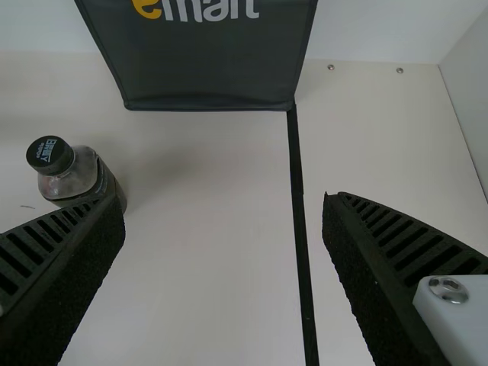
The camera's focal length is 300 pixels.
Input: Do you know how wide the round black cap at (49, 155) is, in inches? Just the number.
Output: 1.6
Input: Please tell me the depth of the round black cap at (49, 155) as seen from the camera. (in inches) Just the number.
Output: 11.8
